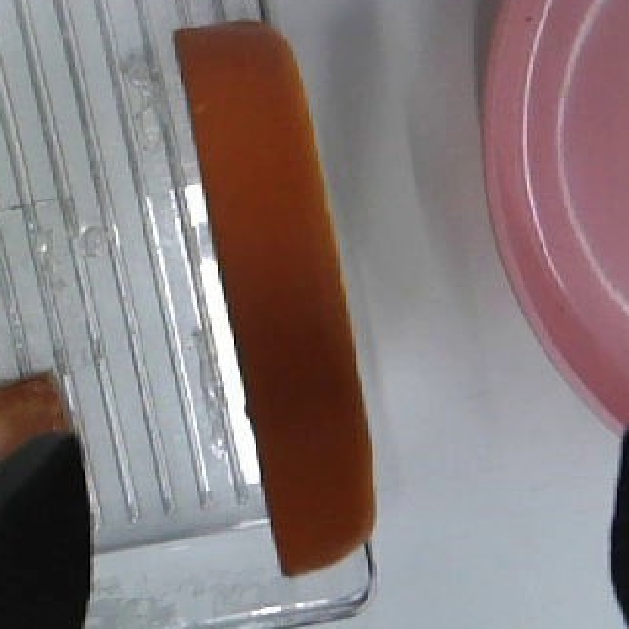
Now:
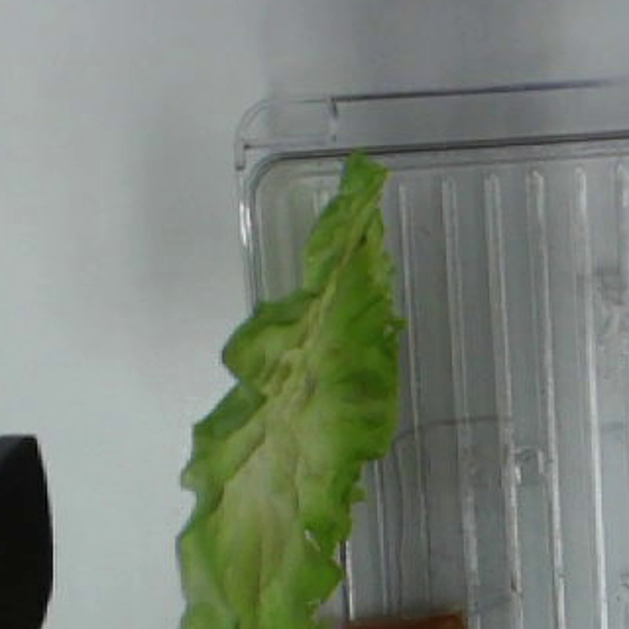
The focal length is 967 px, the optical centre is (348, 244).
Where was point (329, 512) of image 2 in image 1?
out of view
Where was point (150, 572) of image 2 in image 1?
out of view
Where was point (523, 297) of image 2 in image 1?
[63, 86]
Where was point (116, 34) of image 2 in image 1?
out of view
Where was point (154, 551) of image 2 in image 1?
out of view
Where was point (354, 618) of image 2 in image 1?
out of view
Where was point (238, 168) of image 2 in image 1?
out of view
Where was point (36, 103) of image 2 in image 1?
out of view
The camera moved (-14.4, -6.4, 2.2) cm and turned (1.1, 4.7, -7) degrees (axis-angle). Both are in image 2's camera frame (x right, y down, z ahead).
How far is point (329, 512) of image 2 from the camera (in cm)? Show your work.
Same point in image 1: out of view, so can't triangulate
Depth by eye ≈ 22.9 cm
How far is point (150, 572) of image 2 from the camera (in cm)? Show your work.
Same point in image 1: out of view, so can't triangulate
Depth by eye ≈ 24.9 cm
